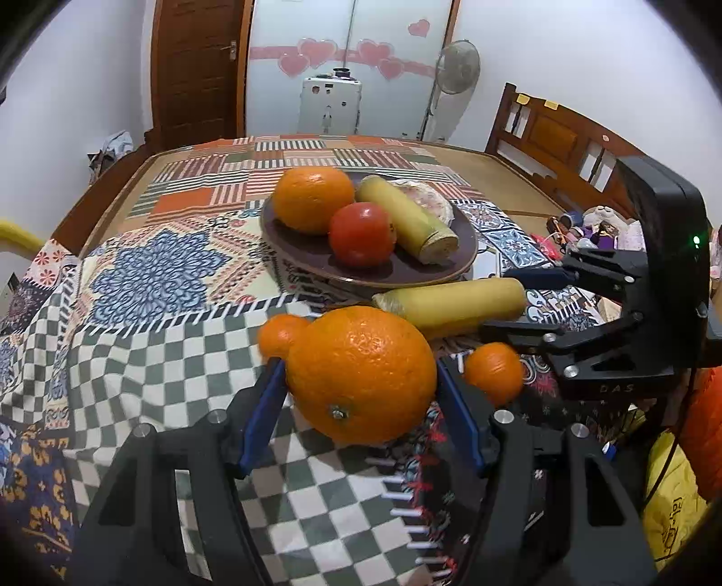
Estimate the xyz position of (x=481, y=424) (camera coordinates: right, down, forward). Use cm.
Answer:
(3.6, 4.0, 7.2)

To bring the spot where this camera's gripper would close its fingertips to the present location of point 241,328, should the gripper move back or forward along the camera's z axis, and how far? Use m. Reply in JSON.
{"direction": "forward", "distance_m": 0.036}

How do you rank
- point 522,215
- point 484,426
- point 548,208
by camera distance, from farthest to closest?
point 548,208, point 522,215, point 484,426

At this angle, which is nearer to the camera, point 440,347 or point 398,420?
point 398,420

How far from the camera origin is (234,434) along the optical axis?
6.8 cm

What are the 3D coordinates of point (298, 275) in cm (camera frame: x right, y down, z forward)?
(-4.8, -1.2, 20.8)

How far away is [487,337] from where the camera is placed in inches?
6.36

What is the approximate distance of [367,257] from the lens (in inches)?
7.19

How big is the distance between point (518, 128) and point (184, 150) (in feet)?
5.752

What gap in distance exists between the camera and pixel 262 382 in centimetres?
9.4

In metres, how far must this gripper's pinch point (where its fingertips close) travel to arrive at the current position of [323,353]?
0.037

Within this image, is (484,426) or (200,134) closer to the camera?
(484,426)

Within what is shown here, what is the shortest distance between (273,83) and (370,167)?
1.341 meters

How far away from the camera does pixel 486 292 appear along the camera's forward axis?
169 millimetres

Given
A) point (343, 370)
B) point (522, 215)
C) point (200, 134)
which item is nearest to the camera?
point (343, 370)

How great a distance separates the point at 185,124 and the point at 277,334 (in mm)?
2759

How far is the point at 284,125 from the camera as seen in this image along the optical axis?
172.7 cm

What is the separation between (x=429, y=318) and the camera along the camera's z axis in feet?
0.504

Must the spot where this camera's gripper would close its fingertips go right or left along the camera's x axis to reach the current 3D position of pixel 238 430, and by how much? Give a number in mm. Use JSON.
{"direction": "left", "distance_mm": 37}

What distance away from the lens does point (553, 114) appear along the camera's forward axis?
0.969m

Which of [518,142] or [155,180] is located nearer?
[155,180]

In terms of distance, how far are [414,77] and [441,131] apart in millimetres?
508

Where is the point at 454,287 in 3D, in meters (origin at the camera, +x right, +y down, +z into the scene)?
(0.058, -0.002, 0.169)

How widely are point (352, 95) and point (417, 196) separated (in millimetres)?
1567

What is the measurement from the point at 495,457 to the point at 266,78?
216.1 cm

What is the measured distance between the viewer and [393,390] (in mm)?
94

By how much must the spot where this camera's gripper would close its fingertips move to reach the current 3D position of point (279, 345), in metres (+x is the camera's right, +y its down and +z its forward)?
(-0.040, -0.008, 0.001)
